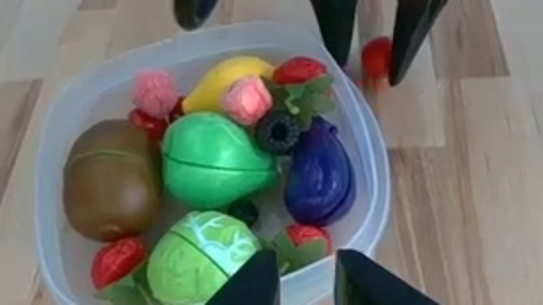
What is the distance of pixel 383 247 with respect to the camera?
0.292 meters

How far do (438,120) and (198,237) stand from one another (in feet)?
0.528

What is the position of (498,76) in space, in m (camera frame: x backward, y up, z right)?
(-0.348, 0.045, 0.135)

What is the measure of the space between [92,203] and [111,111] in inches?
3.69

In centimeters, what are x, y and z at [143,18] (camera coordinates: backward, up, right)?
(-42.9, 9.9, -9.5)

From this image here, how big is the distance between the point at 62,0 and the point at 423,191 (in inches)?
12.60

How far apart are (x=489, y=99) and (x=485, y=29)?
0.060 m

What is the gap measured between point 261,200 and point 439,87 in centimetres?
13.0

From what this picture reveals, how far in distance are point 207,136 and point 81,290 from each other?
0.106m

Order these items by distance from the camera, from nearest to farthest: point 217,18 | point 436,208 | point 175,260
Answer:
point 175,260 < point 436,208 < point 217,18

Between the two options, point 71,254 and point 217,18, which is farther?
point 217,18

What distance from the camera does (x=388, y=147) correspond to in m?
0.329

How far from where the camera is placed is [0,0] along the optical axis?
467mm

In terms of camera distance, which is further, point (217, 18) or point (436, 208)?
point (217, 18)

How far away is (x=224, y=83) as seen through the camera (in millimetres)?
302

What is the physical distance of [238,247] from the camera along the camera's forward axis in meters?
0.255

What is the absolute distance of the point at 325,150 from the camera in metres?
0.289

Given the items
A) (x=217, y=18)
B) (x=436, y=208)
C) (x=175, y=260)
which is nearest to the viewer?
(x=175, y=260)

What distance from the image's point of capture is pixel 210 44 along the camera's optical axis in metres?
0.367

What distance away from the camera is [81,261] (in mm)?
310

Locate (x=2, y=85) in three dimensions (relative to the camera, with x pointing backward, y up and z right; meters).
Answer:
(-0.406, 0.047, -0.191)

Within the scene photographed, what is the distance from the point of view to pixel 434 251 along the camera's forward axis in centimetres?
28.7

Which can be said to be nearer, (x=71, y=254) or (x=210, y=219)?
(x=210, y=219)
